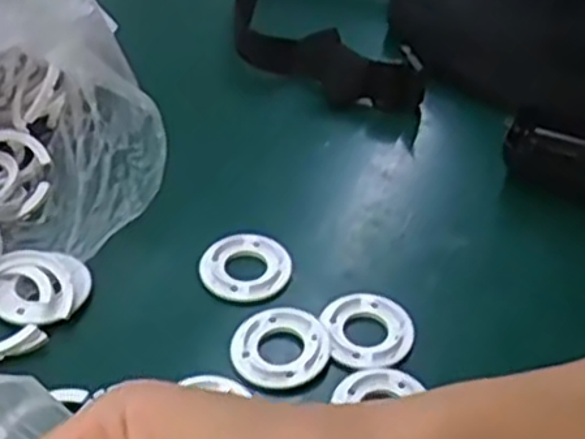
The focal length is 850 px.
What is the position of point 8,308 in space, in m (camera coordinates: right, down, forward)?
(-0.130, 0.041, 0.406)

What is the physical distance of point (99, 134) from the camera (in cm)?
45.6

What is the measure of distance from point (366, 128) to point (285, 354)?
198mm

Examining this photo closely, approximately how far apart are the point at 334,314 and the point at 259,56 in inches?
9.17

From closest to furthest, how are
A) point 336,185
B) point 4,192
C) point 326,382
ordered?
point 326,382 < point 4,192 < point 336,185

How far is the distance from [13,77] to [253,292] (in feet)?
0.636

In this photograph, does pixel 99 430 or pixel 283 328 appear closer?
pixel 99 430

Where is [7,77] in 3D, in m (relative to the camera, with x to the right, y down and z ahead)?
(-0.159, -0.080, 0.493)

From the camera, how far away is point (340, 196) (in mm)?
494

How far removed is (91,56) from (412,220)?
0.188m

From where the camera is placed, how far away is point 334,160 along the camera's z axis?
525 millimetres

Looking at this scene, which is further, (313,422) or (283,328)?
(283,328)

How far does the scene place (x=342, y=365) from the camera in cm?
39.1

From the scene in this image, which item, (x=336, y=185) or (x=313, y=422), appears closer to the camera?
(x=313, y=422)

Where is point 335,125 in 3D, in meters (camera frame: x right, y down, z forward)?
(0.028, -0.062, 0.559)

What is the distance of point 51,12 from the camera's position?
431 millimetres

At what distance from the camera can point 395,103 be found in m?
0.550

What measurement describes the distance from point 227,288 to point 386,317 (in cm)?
7.9

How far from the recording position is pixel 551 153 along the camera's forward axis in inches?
20.41

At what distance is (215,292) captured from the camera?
42.2 centimetres

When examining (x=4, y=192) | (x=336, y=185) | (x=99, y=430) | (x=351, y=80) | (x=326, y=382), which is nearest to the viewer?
(x=99, y=430)

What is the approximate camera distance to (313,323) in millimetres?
402

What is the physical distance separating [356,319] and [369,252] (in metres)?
0.046
